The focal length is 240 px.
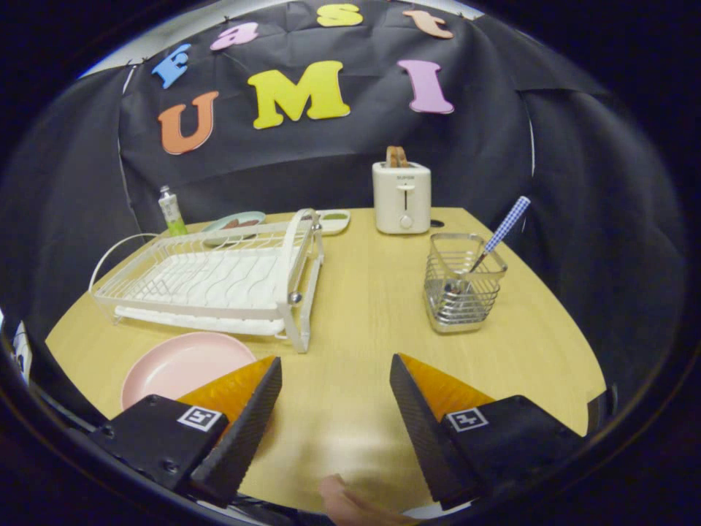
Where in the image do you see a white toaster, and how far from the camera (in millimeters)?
[402, 197], 472 millimeters

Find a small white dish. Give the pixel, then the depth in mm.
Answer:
(333, 219), 637 mm

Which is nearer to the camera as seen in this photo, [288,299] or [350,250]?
[288,299]

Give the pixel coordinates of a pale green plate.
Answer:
(234, 223)

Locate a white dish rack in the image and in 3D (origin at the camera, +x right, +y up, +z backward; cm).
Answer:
(216, 281), at (-24.0, -3.7, -37.3)

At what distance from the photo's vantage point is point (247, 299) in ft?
1.08

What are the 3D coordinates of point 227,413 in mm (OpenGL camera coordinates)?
(-51, -72, -68)

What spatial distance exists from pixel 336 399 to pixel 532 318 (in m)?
0.28

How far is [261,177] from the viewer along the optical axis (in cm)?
74.0

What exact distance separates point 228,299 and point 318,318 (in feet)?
0.51

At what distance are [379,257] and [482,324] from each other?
247mm

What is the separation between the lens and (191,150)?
0.65 m

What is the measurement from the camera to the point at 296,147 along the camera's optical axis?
0.69 meters

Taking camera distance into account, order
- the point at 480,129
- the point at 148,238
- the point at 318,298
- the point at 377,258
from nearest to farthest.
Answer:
the point at 318,298 < the point at 377,258 < the point at 480,129 < the point at 148,238

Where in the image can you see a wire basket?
(461,285)

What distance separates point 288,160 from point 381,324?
2.285 ft

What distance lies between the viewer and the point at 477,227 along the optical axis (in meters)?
0.57

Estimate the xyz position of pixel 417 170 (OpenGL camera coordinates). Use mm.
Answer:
(141, 221, -443)

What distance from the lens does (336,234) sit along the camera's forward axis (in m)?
0.57

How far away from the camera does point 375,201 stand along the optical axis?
0.51 metres

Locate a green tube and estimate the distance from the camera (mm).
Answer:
[172,211], 530 mm

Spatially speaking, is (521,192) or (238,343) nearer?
(238,343)

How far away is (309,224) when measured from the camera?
352 millimetres
